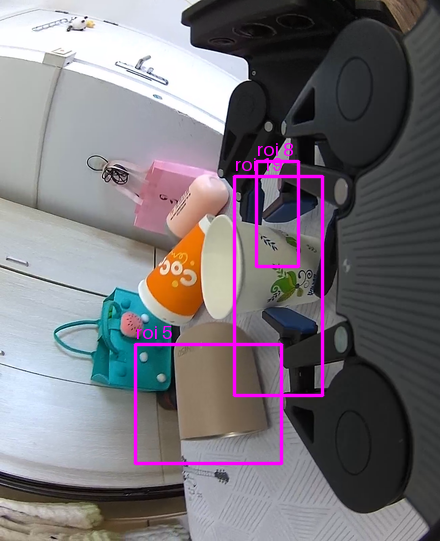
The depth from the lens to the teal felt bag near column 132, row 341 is 66.8 cm.
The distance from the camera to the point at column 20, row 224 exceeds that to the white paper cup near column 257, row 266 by 72.5 cm.
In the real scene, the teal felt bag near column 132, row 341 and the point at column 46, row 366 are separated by 32.0 cm, point to point.
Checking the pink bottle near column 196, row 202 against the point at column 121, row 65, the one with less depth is the pink bottle near column 196, row 202.
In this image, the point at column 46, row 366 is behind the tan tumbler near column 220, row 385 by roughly 45.8 cm.
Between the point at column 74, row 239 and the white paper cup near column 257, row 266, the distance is 106.3 cm.
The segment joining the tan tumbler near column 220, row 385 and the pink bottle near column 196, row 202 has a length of 26.2 cm.
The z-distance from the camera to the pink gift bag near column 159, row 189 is 89.0 cm.
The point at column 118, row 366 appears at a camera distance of 60.7 cm.
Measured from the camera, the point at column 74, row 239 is 99.0 cm away.
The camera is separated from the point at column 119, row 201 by 102.4 cm.
